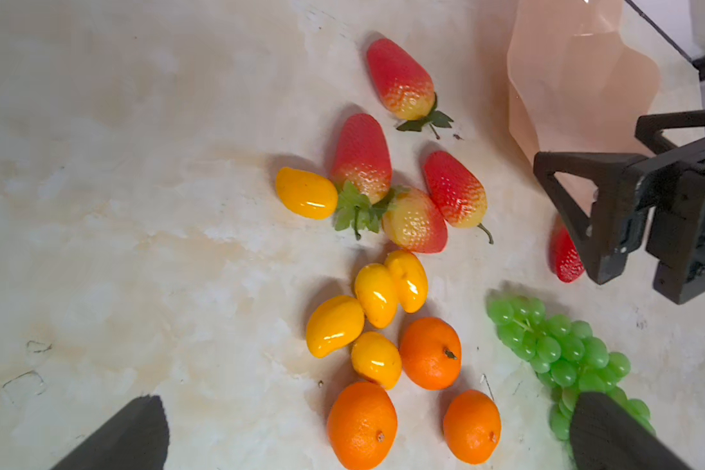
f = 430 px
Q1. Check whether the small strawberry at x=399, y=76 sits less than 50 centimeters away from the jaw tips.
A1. yes

